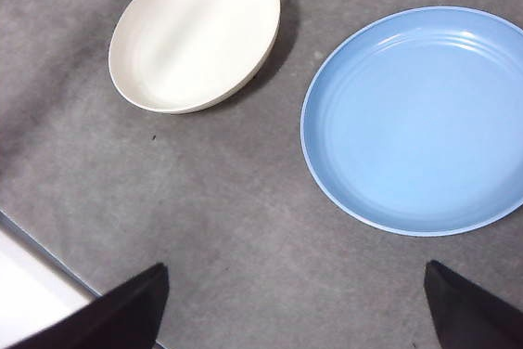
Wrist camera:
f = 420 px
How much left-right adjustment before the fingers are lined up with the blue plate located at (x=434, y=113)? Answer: Right: 114 millimetres
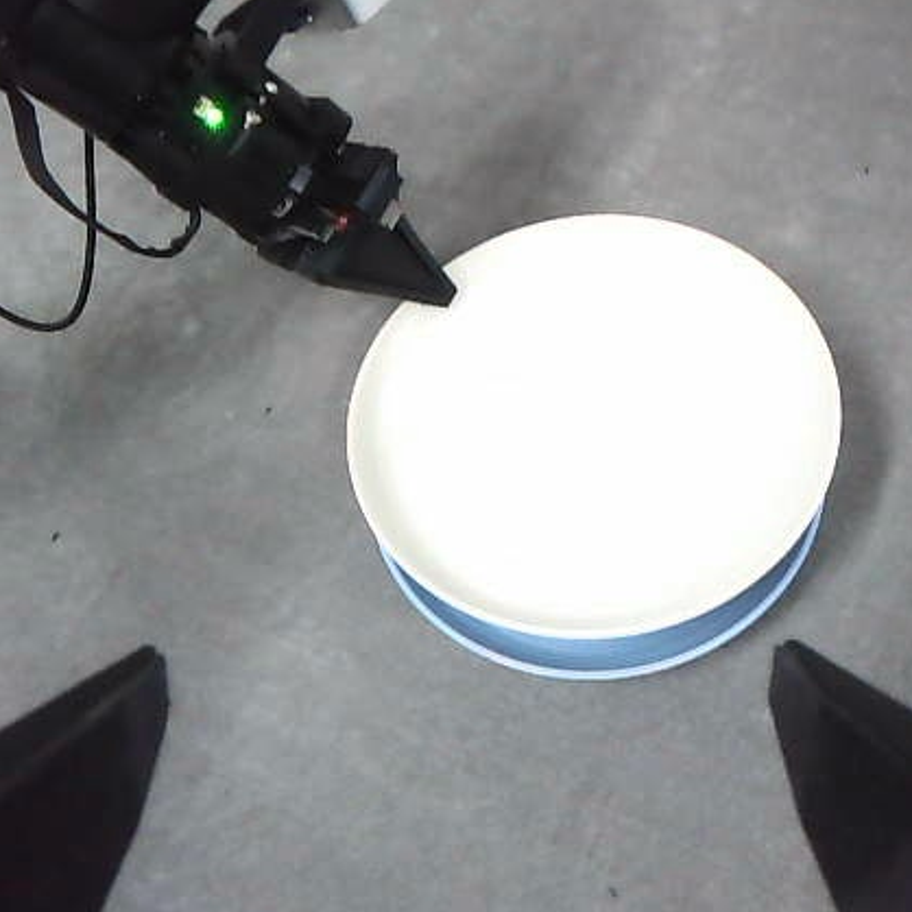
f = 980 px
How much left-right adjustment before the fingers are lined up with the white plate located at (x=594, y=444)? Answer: Right: 54 millimetres
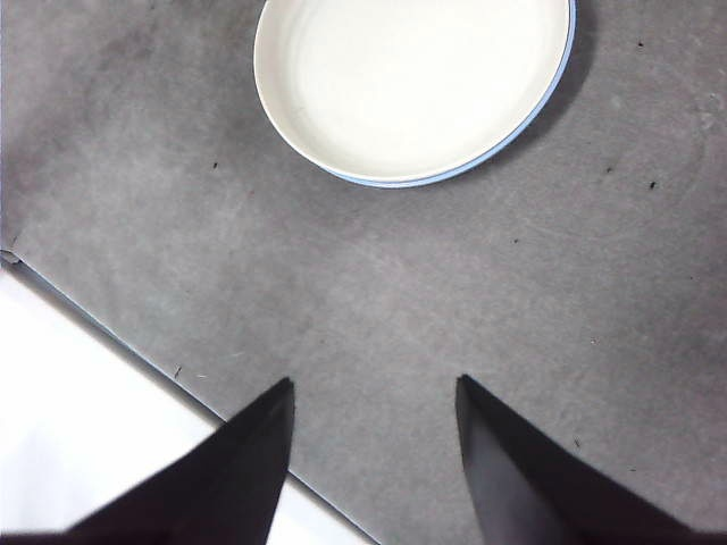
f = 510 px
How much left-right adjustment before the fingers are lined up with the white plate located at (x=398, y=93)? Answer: Right: 17 millimetres
